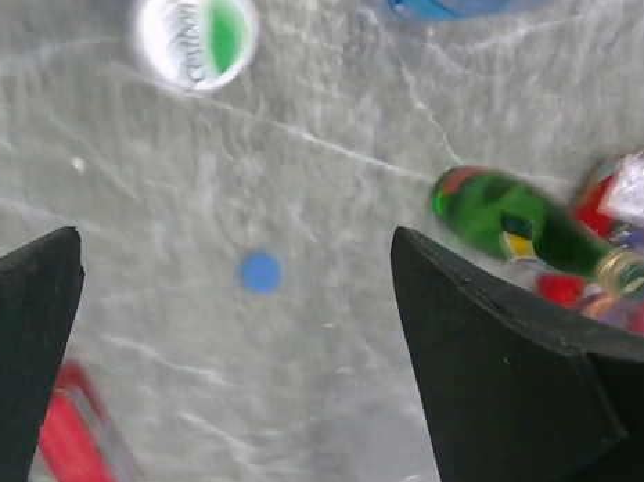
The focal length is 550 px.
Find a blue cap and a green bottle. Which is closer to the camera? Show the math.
Blue cap: pixel (261, 269), depth ≈ 46.8 cm
Green bottle: pixel (490, 209), depth ≈ 40.6 cm
Comparison: 40.6 < 46.8
Closer to the camera: green bottle
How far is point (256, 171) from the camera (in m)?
0.450
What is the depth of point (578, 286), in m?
0.486
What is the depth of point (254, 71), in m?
0.432
